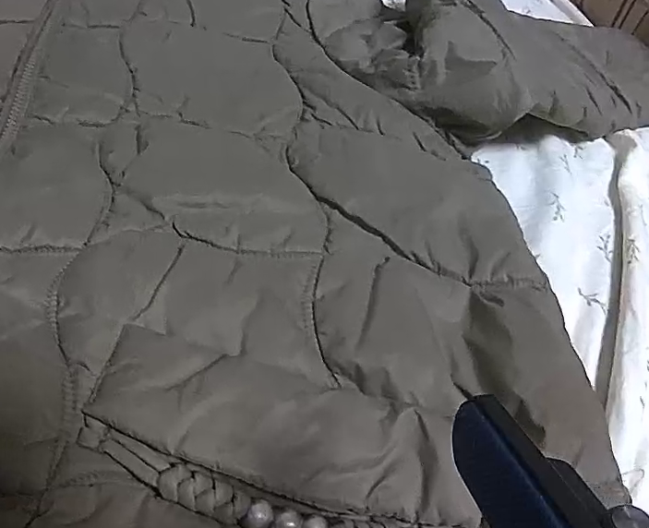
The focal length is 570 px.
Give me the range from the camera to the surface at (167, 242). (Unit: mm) The distance from the camera to the surface at (167, 242) is 220 millimeters.
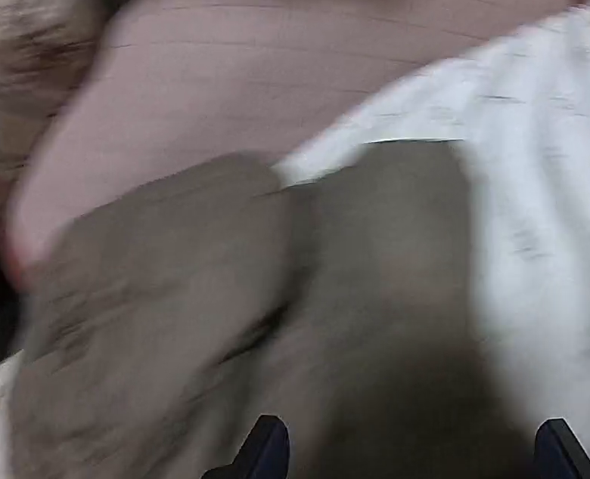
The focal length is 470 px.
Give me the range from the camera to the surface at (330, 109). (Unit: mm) The distance from the camera to the surface at (330, 109) is 401 millimeters.
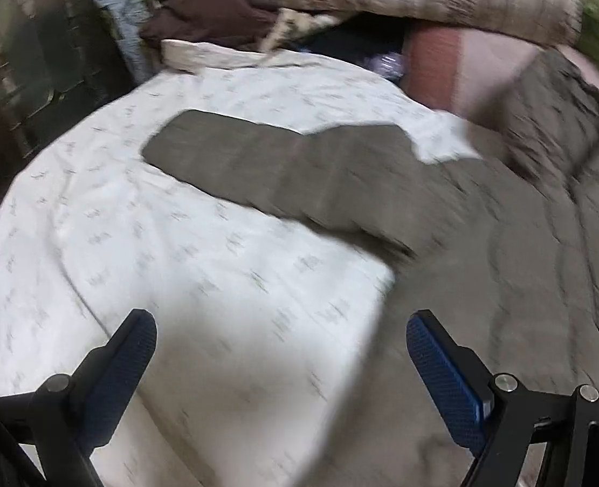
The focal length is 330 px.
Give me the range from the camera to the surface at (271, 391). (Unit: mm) The distance from the camera to the surface at (271, 391) is 231 millimeters.
